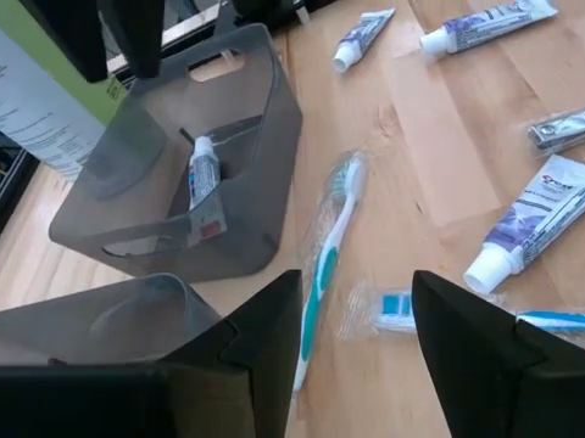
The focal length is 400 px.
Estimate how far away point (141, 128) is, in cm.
35.0
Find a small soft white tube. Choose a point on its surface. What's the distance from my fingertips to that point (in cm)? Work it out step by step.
Where the fingertips would meet: at (360, 291), depth ≈ 11.0 cm
Small soft white tube: at (568, 184), depth ≈ 21.4 cm
Forward = object depth − fingertip depth = 21.4 − 11.0 = 10.4 cm
Right of the fingertips ≈ 12.4 cm
Down from the fingertips ≈ -4.0 cm
Straight-line distance = √(forward² + right² + down²) = √(10.4² + 12.4² + (-4.0)²) = 16.7 cm
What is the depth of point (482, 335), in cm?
6.8
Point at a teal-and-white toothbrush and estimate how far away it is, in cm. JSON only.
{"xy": [346, 181], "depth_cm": 27.3}
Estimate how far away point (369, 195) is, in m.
0.273
